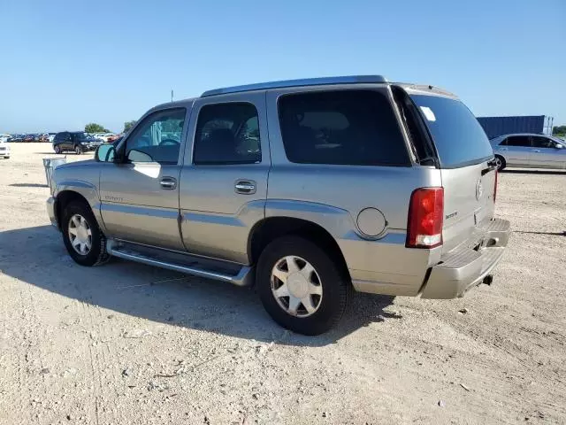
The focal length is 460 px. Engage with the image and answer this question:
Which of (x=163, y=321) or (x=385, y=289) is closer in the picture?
(x=385, y=289)

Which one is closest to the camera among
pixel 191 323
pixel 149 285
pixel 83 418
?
pixel 83 418

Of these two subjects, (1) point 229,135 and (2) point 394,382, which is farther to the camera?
(1) point 229,135

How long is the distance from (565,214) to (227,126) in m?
7.54

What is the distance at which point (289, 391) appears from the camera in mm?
2971

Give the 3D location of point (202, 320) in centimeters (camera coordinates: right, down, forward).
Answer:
(-71, 96, 404)

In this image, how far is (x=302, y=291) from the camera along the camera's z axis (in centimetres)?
369

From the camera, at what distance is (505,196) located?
11.2m

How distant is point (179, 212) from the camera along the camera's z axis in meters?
4.38

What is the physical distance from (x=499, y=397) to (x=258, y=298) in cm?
235

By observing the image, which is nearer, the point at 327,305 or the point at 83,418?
the point at 83,418

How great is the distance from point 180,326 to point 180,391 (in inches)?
39.7

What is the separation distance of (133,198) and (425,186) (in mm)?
3053

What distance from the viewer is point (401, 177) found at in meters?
3.11

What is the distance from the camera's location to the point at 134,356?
11.2ft

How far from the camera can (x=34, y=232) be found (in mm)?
7406

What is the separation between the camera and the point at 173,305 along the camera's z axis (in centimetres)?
439

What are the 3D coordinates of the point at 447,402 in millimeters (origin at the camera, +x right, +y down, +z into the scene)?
(1029, 1183, 2850)

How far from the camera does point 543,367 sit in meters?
3.23

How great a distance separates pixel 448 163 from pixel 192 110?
244 cm

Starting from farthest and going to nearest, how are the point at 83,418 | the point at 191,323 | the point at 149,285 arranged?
the point at 149,285
the point at 191,323
the point at 83,418

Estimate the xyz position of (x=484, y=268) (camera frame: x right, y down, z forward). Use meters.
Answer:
(1.57, 0.44, 3.57)

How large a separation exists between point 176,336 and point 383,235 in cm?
187
